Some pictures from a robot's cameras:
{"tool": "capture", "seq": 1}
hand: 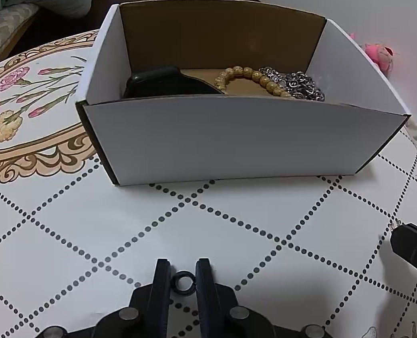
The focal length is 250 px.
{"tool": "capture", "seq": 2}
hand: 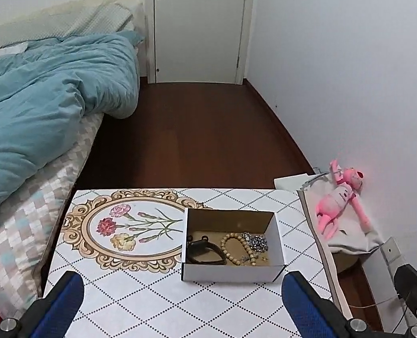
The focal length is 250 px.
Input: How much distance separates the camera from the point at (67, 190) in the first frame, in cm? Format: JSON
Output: {"answer_cm": 14.0}
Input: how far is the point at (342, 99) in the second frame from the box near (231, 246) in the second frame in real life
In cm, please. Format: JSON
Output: {"answer_cm": 91.1}
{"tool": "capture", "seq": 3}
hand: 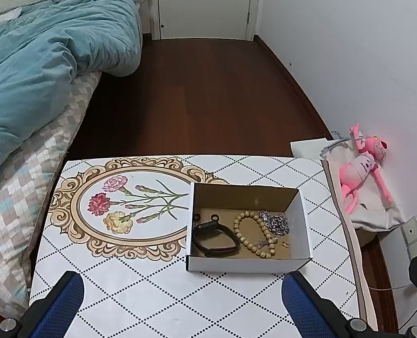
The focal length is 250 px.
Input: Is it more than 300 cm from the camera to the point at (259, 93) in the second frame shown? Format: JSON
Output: {"answer": false}
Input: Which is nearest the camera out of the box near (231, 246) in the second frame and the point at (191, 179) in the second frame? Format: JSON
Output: {"answer": "box near (231, 246) in the second frame"}
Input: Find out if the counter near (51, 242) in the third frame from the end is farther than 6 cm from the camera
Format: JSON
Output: {"answer": true}
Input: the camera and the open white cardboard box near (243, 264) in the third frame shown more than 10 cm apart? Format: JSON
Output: {"answer": true}
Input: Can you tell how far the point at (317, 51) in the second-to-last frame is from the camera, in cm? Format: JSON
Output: {"answer_cm": 112.9}
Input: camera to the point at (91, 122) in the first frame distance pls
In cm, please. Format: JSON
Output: {"answer_cm": 9.4}
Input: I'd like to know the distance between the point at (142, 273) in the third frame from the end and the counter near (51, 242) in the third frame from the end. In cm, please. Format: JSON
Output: {"answer_cm": 6.1}
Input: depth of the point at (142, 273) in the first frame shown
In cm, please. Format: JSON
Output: {"answer_cm": 11.9}
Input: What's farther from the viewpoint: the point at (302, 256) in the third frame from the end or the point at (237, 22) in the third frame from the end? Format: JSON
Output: {"answer": "point at (237, 22) in the third frame from the end"}
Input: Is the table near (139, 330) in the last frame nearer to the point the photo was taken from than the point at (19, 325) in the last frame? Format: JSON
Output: {"answer": false}
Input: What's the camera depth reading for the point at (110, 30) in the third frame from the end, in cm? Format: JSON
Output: {"answer_cm": 12.4}
